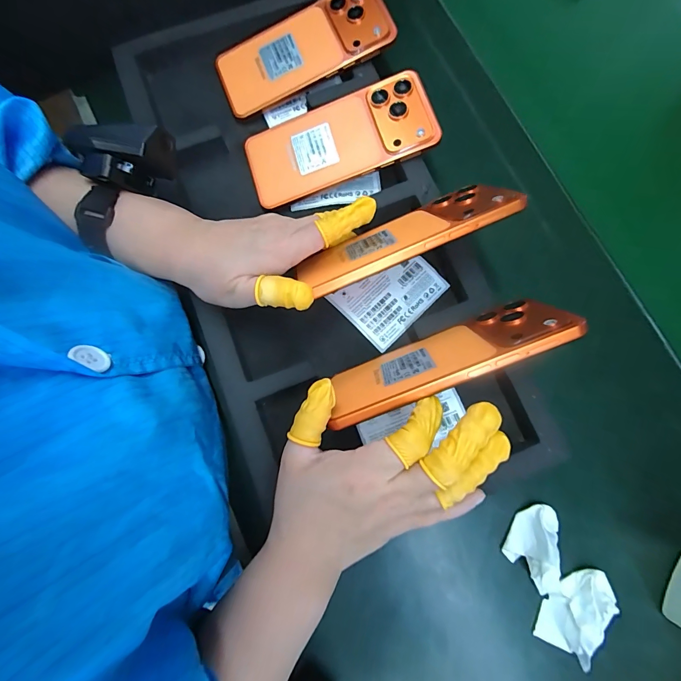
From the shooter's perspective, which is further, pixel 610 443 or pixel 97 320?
pixel 610 443

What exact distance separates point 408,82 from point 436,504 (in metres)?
0.328

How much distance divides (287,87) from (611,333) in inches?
14.24

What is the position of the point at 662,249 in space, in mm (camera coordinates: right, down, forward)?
(629, -178, 708)

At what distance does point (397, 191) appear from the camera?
309 mm

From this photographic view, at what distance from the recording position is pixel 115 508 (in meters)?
0.169

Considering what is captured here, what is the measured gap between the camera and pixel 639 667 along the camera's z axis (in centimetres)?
26.3

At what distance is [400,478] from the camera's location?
193 millimetres

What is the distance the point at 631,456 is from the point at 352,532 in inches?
9.43

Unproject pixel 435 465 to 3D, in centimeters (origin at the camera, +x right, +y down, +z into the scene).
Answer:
(4.9, 6.4, 18.6)

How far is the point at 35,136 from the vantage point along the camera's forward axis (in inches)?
9.59

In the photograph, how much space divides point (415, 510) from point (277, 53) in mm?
404

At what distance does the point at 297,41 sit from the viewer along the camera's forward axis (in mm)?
339

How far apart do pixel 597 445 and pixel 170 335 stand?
0.340m

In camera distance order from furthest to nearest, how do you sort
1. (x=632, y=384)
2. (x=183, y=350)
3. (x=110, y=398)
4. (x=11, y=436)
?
(x=632, y=384) → (x=183, y=350) → (x=110, y=398) → (x=11, y=436)

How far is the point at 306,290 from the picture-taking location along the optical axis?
23.2cm

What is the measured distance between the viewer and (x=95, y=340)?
0.207 meters

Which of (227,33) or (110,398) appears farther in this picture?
(227,33)

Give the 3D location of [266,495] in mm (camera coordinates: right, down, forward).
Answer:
(-53, 110, 257)

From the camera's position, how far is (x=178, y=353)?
0.259 meters

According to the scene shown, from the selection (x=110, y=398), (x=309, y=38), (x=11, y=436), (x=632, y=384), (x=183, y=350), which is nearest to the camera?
(x=11, y=436)

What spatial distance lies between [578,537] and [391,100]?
383mm

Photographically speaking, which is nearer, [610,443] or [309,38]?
[610,443]
